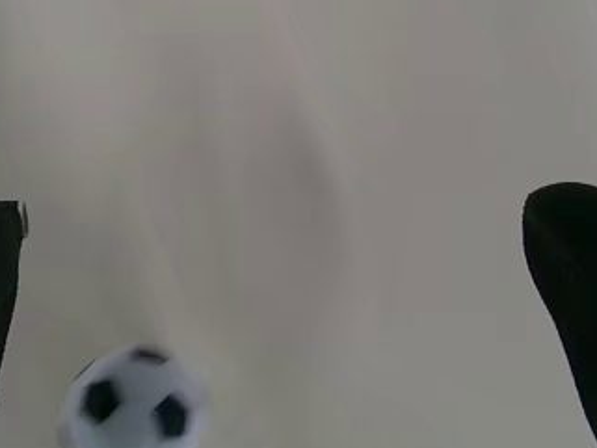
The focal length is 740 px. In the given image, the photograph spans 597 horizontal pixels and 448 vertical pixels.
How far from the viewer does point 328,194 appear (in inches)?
6.46

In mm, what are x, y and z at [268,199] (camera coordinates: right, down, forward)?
(-7, -5, 161)

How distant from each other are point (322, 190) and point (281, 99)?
0.085 ft

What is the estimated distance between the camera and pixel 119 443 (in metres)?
0.10

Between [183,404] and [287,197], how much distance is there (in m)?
0.07

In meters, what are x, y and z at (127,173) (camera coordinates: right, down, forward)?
(-0.037, -0.011, 0.156)

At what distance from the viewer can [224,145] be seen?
0.542ft

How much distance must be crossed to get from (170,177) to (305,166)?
3.1 cm

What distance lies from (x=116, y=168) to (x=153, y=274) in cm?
2.6

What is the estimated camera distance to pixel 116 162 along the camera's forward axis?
156mm

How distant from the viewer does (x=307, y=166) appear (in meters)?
0.17

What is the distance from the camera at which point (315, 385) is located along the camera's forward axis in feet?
0.45

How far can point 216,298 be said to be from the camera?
5.77 inches

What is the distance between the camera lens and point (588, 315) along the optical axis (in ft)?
0.29

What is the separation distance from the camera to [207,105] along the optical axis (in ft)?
0.56

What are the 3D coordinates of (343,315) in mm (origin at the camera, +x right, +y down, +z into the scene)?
(9, 18, 149)
